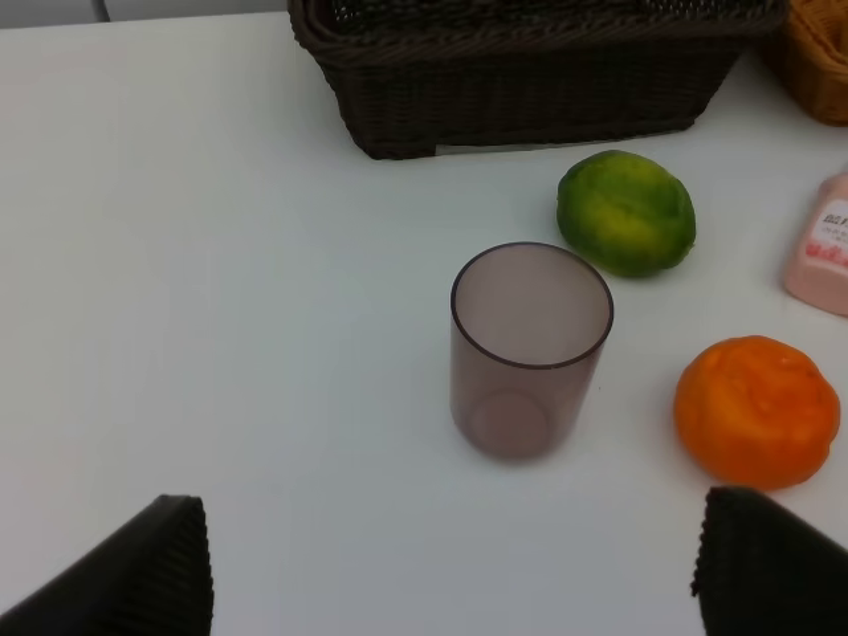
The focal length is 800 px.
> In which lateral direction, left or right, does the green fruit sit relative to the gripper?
Should be right.
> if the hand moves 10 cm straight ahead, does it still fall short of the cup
yes
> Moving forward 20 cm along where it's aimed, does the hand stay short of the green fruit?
yes
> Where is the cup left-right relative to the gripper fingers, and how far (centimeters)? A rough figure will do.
Approximately 4 cm right.
